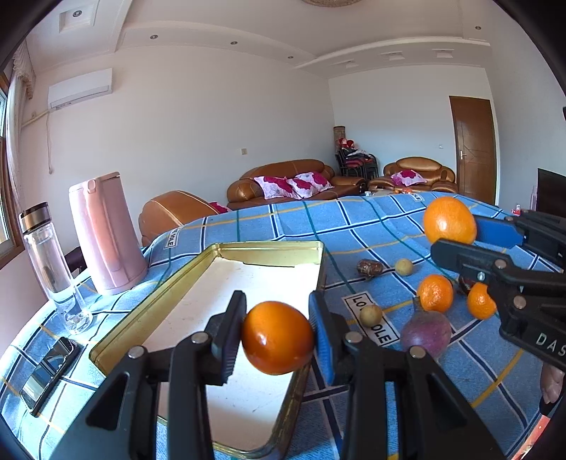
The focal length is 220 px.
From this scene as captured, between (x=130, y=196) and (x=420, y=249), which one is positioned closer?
(x=420, y=249)

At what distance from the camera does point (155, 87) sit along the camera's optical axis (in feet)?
5.731

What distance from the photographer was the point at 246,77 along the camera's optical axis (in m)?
2.534

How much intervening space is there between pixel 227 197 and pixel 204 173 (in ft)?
1.504

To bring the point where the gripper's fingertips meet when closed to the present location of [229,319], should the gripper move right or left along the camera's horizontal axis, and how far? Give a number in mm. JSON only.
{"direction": "left", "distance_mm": 20}

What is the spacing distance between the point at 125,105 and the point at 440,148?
15.762 ft

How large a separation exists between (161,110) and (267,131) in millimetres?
1630

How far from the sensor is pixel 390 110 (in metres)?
3.197

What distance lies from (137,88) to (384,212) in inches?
108.03

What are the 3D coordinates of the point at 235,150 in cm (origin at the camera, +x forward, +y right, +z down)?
(272.8, -56.5, -125.1)

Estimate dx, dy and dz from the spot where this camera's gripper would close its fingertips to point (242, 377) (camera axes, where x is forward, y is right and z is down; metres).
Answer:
(0.036, -0.030, 0.087)

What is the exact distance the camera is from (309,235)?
1.398 feet

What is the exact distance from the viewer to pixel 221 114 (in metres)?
2.458

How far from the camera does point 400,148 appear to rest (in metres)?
3.357

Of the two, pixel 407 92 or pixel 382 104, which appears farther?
pixel 382 104

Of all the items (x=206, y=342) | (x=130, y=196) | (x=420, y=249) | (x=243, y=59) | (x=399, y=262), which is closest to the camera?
(x=206, y=342)

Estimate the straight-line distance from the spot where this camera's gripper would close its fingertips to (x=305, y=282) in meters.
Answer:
0.178

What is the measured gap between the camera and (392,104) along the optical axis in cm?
309.7

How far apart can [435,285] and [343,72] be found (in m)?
4.910

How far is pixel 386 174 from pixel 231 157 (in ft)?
8.693

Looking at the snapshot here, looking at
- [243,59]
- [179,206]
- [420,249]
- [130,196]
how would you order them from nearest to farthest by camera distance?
[420,249] → [179,206] → [130,196] → [243,59]

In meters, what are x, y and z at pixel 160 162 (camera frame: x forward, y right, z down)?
(2.090, -1.321, -0.903)

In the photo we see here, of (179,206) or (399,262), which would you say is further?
(179,206)

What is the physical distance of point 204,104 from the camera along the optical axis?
7.417ft

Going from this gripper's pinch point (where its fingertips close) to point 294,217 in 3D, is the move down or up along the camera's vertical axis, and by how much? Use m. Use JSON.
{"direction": "up", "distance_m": 0.087}

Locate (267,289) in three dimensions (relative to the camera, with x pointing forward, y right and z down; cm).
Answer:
(29.8, -1.3, 6.6)

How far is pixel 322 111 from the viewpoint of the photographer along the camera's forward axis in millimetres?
3785
